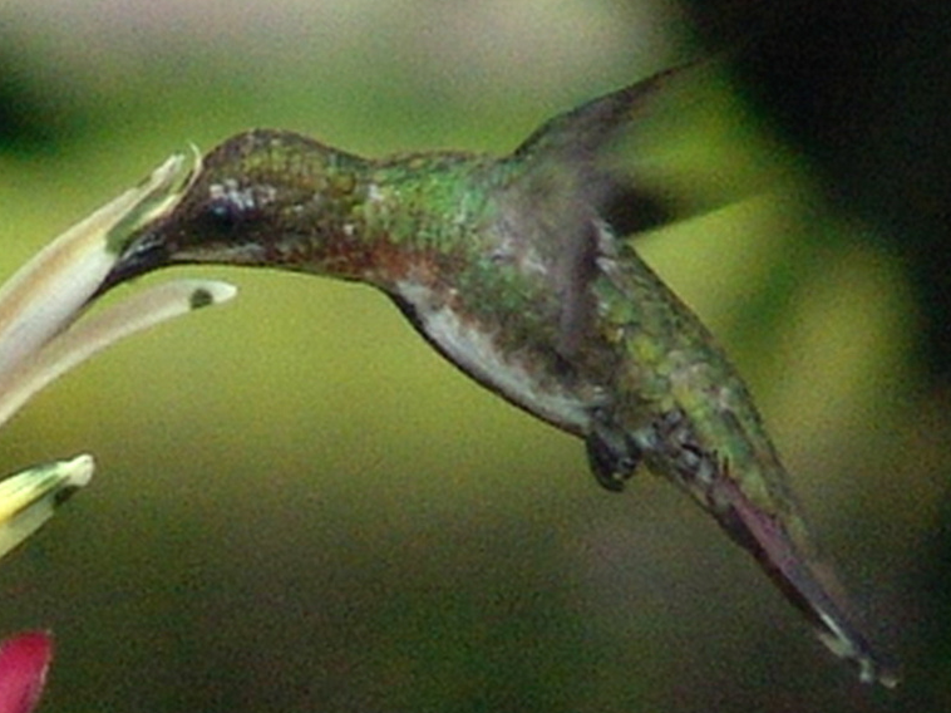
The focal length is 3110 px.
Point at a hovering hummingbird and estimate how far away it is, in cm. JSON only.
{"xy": [520, 309], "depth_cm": 36.6}
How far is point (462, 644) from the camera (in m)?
0.520
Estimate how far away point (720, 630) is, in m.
0.523
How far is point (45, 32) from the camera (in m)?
0.498
